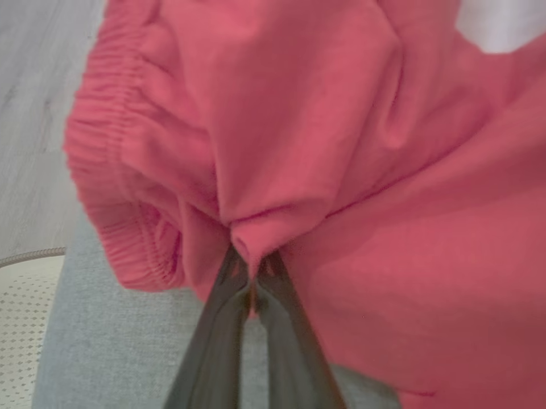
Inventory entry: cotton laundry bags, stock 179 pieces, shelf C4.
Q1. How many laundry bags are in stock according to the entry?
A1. 179 pieces

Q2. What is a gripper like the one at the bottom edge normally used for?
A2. Grasping and holding objects

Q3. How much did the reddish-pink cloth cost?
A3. The photo can't show that.

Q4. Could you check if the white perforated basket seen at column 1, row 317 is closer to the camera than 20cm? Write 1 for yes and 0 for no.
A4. 0

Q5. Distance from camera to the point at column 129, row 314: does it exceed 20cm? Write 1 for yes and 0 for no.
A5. 0

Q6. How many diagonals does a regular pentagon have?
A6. Five

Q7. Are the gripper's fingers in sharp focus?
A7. No, the gripper's fingers look blurry.

